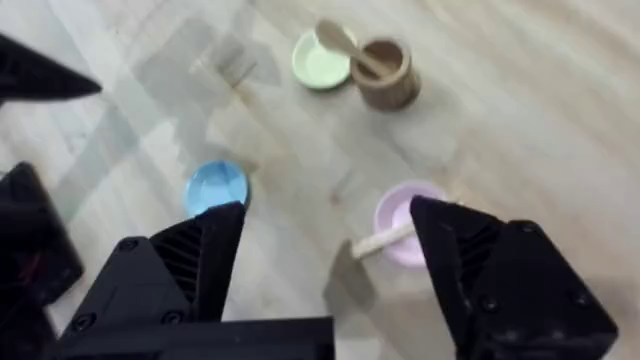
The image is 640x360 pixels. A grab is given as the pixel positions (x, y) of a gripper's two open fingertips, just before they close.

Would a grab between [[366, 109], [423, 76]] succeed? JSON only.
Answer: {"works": true}

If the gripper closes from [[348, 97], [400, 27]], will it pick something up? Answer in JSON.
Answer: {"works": true}

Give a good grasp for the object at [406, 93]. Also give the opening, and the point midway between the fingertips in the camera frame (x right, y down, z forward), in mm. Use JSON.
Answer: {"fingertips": [[343, 88], [398, 29]], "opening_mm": 78, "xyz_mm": [46, -113, 356]}

